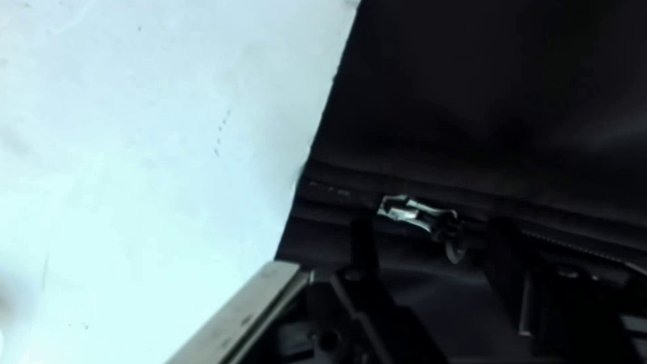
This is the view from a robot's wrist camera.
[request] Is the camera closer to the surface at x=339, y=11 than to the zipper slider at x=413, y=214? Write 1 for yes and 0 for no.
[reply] 1
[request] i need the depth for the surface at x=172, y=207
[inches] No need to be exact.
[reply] 6in or so.
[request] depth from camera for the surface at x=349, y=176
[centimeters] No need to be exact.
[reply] Somewhere near 16cm.
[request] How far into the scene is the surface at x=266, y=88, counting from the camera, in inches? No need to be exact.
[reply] Looks like 6in.
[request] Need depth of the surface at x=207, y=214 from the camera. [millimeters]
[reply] Roughly 162mm.
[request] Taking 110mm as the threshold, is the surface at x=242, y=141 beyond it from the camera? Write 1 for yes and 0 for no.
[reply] 1
